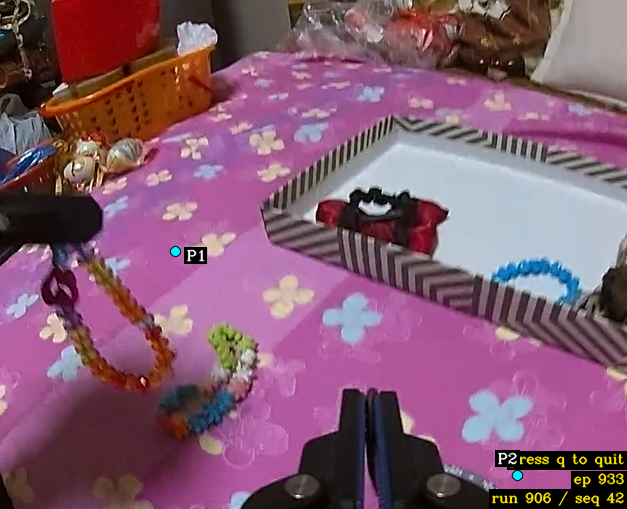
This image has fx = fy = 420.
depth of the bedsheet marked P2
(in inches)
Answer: about 6.7 in
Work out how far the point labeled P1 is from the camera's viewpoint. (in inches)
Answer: about 14.7 in
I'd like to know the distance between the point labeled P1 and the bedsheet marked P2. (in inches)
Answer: about 12.8 in
